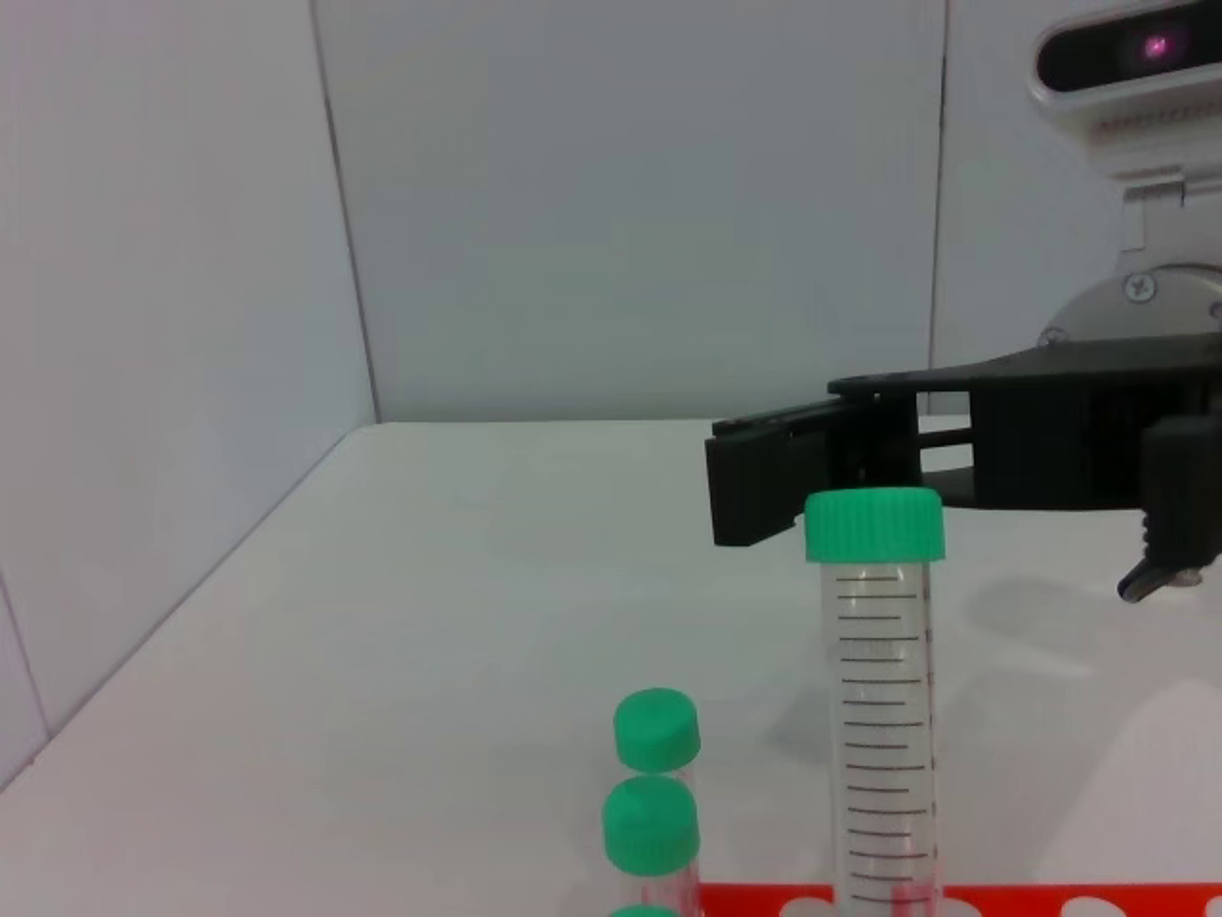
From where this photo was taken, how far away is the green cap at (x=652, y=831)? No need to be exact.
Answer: 25 centimetres.
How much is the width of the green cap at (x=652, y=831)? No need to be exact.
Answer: 2 centimetres.
